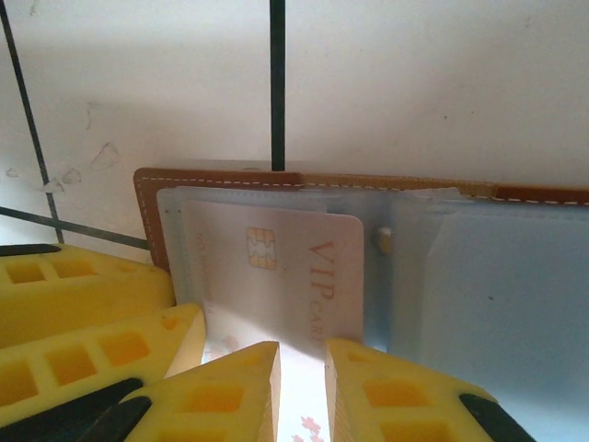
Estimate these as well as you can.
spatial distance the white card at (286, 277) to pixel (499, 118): 0.060 metres.
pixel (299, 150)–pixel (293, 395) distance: 0.071 metres.
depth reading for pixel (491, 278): 0.074 metres.
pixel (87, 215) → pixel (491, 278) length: 0.134 metres.
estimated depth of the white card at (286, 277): 0.094 metres.
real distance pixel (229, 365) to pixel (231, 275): 0.032 metres.
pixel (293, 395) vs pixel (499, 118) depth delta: 0.035 metres.
